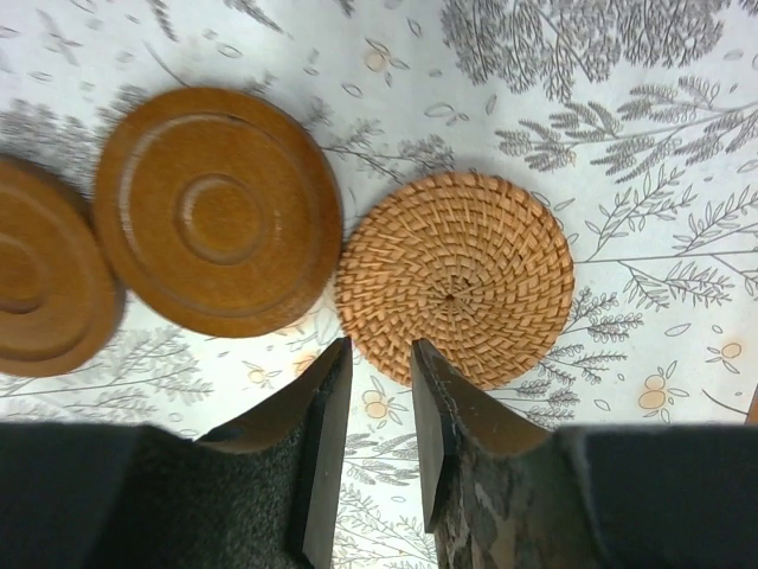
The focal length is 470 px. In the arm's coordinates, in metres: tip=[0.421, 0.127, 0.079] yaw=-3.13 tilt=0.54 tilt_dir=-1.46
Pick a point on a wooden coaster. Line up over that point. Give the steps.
Wooden coaster: pixel (219, 213)
Going straight down, the gripper lands at: (391, 284)
Error right in the picture ≈ -0.075 m
Error up in the picture ≈ 0.032 m
Picture right, in the arm's axes = (cos(yaw), sin(yaw)) = (cos(-3.13), sin(-3.13)) = (-1.000, -0.012)
Picture up, in the arm's axes = (-sin(yaw), cos(yaw)) = (0.012, -1.000)
Move = error right · picture right + error up · picture up = -0.075 · (-1.000, -0.012) + 0.032 · (0.012, -1.000) = (0.075, -0.031) m
Target = tip + move = (0.421, 0.127) + (0.075, -0.031) = (0.496, 0.096) m
Length of the move = √(0.075² + (-0.031)²) = 0.081 m
Lined up before moving (within 0.02 m)? 0.081 ≥ 0.02, so no
